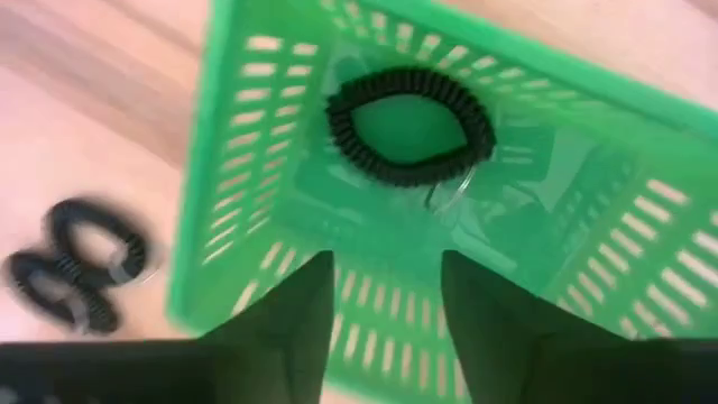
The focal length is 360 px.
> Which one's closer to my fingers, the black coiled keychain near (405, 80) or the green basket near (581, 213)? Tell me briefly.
Nearer: the black coiled keychain
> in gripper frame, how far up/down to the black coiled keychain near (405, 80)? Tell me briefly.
It's 5.2 cm up.
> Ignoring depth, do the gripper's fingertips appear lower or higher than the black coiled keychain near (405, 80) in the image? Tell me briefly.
The gripper's fingertips are lower in the image.
